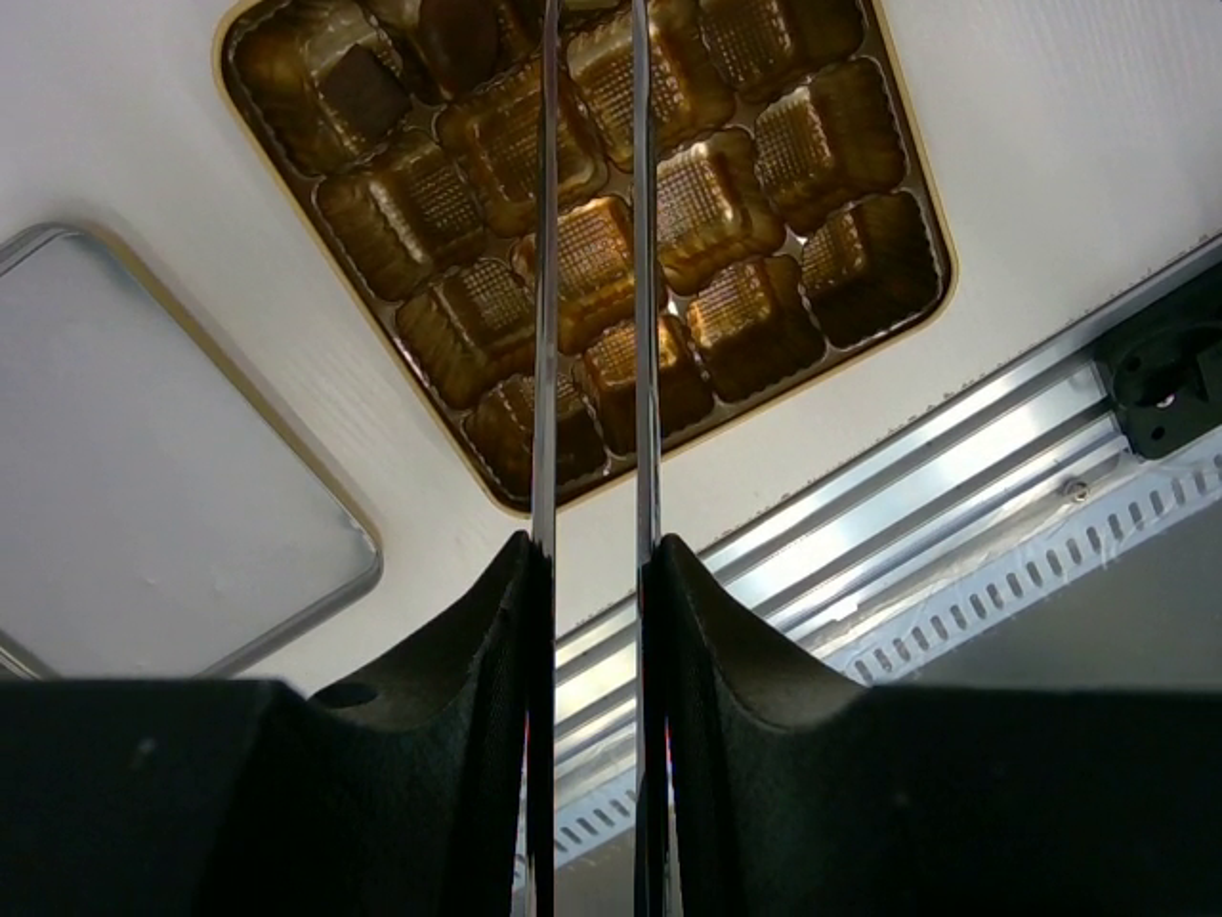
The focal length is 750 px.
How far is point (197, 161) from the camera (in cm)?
26.4
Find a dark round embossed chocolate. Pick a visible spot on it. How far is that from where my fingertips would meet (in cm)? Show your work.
Where the fingertips would meet: pixel (595, 554), depth ≈ 14.9 cm
Dark round embossed chocolate: pixel (455, 33), depth ≈ 23.5 cm
Ahead = object depth - fingertip depth = 23.5 - 14.9 = 8.6 cm
Right of the fingertips ≈ -4.7 cm
Down from the fingertips ≈ -15.4 cm
Distance = √(ahead² + right² + down²) = √(8.6² + (-4.7)² + (-15.4)²) = 18.3 cm
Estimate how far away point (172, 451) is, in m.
0.308
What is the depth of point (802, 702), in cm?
7.2
